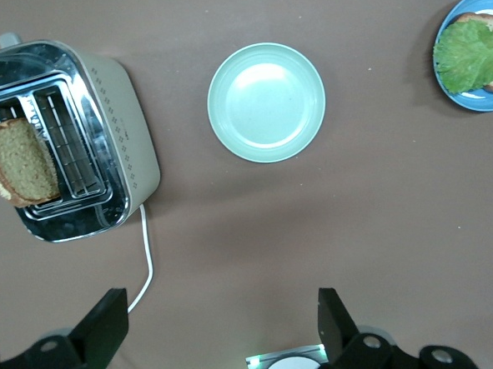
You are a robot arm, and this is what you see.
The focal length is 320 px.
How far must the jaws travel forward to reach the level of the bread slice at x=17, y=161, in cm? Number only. 22.4
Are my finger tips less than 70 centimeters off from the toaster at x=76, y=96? yes
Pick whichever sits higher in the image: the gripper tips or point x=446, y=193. point x=446, y=193
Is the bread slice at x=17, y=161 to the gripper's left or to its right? left
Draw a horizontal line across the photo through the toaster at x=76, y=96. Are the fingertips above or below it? below
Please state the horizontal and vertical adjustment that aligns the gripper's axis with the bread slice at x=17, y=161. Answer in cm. 26.2 to the left, 5.6 up
